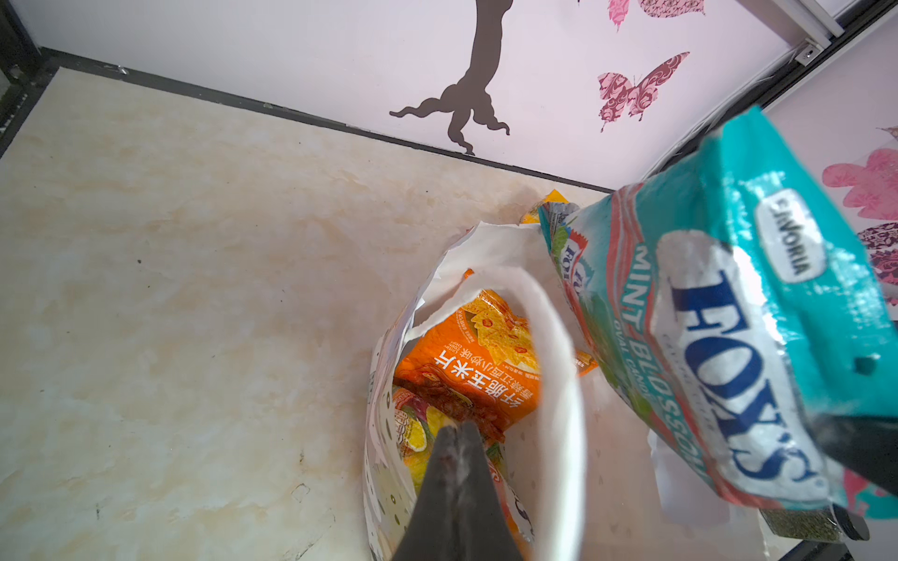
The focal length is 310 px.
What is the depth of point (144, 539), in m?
0.24
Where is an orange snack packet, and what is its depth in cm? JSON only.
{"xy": [469, 367], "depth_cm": 26.1}
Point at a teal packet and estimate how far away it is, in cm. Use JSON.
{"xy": [721, 287], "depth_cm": 8.6}
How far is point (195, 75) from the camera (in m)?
0.46
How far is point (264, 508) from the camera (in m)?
0.28
